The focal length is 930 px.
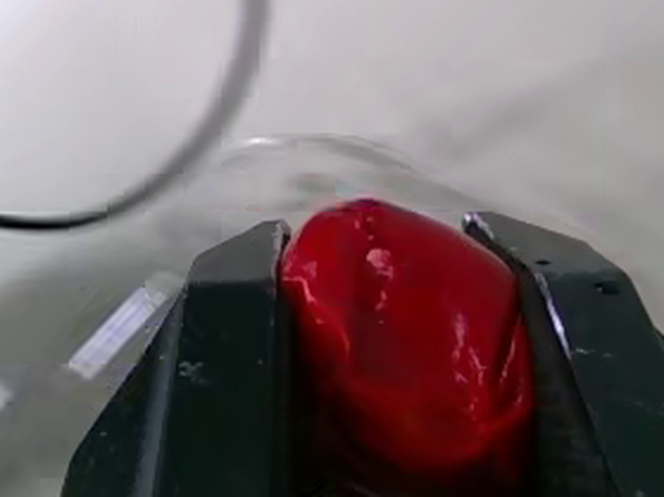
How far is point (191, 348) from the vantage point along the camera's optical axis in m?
0.068

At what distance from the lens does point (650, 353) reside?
2.69 inches

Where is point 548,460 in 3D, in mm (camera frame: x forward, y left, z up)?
(70, -16, -15)

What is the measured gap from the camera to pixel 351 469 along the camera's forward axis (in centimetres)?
7.3

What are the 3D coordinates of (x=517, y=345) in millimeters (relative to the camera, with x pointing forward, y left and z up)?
(75, -15, -8)

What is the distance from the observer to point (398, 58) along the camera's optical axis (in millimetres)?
374

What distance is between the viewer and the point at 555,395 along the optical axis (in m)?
0.069

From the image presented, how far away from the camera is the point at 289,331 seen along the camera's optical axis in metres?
0.072

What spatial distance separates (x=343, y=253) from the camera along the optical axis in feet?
0.258

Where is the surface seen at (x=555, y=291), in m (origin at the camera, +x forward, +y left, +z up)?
(0.075, -0.018, -0.003)

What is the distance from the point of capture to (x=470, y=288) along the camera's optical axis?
7.8 centimetres

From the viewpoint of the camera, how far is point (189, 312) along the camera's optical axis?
7.1 cm

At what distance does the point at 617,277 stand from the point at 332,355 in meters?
0.024

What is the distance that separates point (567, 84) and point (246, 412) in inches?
11.85

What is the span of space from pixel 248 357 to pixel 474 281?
0.022 meters

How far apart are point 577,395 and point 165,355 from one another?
29 millimetres
